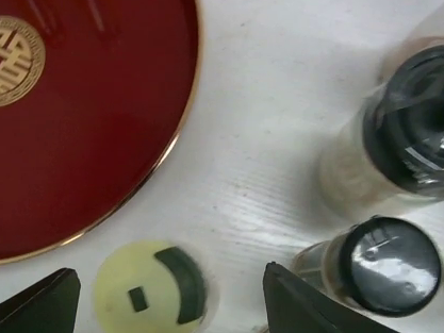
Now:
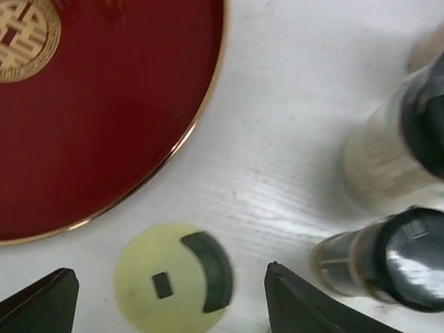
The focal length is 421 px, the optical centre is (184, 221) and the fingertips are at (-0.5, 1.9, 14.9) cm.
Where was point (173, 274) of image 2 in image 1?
[148, 289]
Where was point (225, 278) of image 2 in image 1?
[197, 290]
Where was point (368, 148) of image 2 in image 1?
[340, 160]
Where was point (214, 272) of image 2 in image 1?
[187, 286]
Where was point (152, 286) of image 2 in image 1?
[129, 301]
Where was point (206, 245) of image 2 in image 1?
[178, 260]
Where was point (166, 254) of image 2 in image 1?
[141, 270]
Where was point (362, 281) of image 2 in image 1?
[333, 289]
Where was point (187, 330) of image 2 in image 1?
out of view
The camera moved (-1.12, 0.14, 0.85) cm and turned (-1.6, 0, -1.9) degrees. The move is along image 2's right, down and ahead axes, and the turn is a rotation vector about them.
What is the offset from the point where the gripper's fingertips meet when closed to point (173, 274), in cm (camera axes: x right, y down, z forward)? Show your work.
Same point in image 1: (148, 289)
Lens distortion: small
Without the rotation = (148, 289) rotated by (1.6, 0, 1.9) degrees = (146, 276)
Shift in x = 146 - 173 = -27 px
Pixels from centre = 146 - 184 = -38 px
Depth = (focal length × move right - pixels from centre × move ahead) / shift = (421 × (-1.12) - (-38) × 0.85) / (-27) = (-471.52 - (-32.3)) / (-27) = -439.22 / (-27) = 16.3 cm
Right of the camera = (x - centre x) × depth / focal length = (173 - 184) × 16.3 / 421 = -0.4 cm
Down from the camera = (y - centre y) × depth / focal length = (274 - 221) × 16.3 / 421 = 2.1 cm
From the fingertips = (right, down, depth) - fingertips = (-0.4, 2.1, 16.3) - (-0.5, 1.9, 14.9) = (0.1, 0.2, 1.4) cm
Between the fingers? maybe
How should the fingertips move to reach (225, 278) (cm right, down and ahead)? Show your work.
Same point in image 1: (197, 290)
Lens distortion: small
Without the rotation = (197, 290) rotated by (1.6, 0, 1.9) degrees = (195, 278)
Shift in x = 195 - 225 = -30 px
Pixels from centre = 195 - 184 = 11 px
Depth = (focal length × move right - pixels from centre × move ahead) / shift = (421 × (-1.12) - 11 × 0.85) / (-30) = (-471.52 - 9.35) / (-30) = -480.87 / (-30) = 16.0 cm
Right of the camera = (x - centre x) × depth / focal length = (225 - 184) × 16.0 / 421 = 1.6 cm
Down from the camera = (y - centre y) × depth / focal length = (278 - 221) × 16.0 / 421 = 2.2 cm
From the fingertips = (right, down, depth) - fingertips = (1.6, 2.2, 16.0) - (-0.5, 1.9, 14.9) = (2.1, 0.3, 1.1) cm
Between the fingers? maybe
